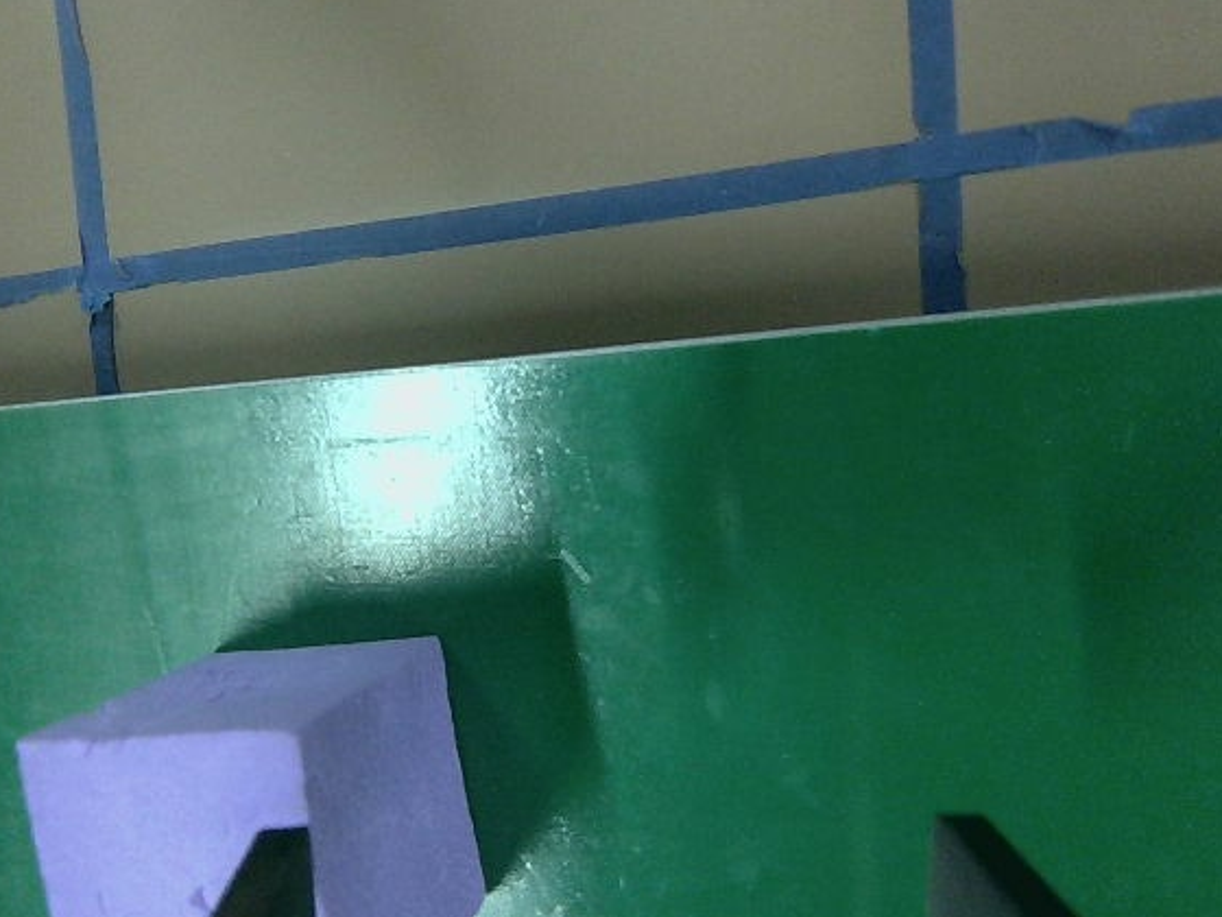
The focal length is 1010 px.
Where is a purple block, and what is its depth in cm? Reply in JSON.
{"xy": [153, 789], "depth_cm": 17.8}
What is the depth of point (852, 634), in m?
0.194
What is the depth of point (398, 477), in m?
0.216
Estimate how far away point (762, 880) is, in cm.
20.3
